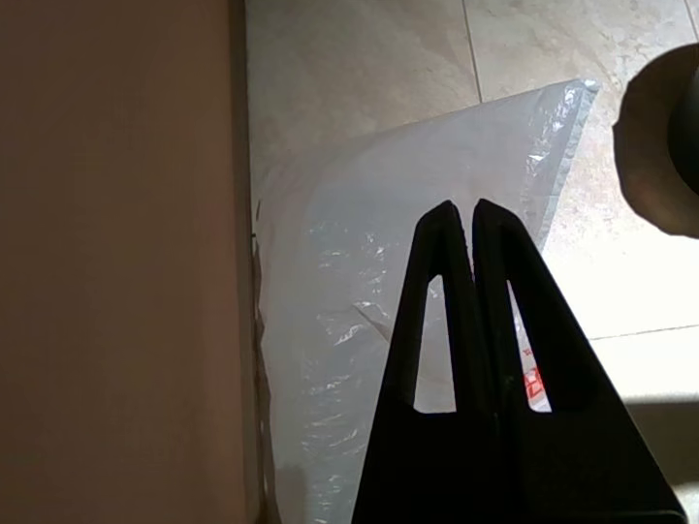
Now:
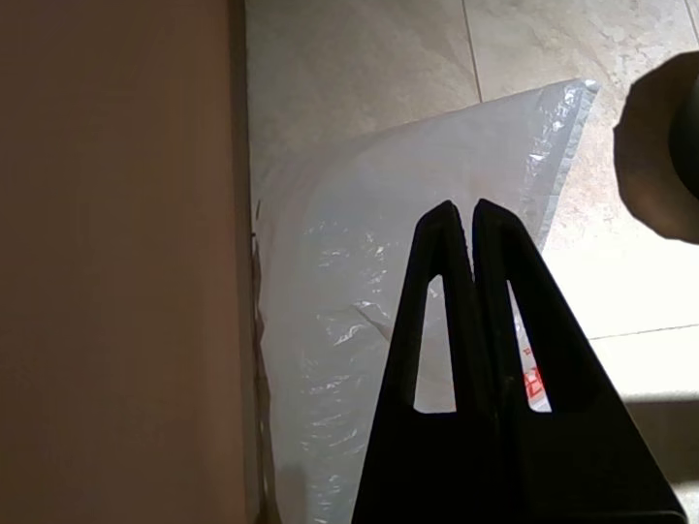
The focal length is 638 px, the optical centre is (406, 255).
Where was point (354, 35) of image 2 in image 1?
[354, 36]
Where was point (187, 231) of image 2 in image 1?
[188, 232]
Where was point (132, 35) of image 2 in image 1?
[133, 35]
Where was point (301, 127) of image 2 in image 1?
[302, 128]
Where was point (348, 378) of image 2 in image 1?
[348, 378]
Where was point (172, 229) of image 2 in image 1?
[172, 229]
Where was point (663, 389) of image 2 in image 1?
[663, 391]
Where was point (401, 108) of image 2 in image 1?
[402, 109]
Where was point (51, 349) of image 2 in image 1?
[53, 348]
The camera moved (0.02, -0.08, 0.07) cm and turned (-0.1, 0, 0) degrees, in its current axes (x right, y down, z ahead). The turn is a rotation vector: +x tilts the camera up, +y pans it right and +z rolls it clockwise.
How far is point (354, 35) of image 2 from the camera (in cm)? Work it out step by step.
In image 1: (354, 36)
Lens distortion: small
Without the rotation = (354, 36) rotated by (0.1, 0, 0) degrees = (354, 35)
Parallax in x = 354 − 354 = 0 px, too small to triangulate
Estimated depth ≈ 87.5 cm
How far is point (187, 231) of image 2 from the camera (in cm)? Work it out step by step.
In image 1: (188, 232)
Lens distortion: small
Without the rotation = (188, 232) rotated by (0.1, 0, 0) degrees = (188, 231)
Parallax in x = 188 − 187 = 1 px, too small to triangulate
Estimated depth ≈ 49.7 cm
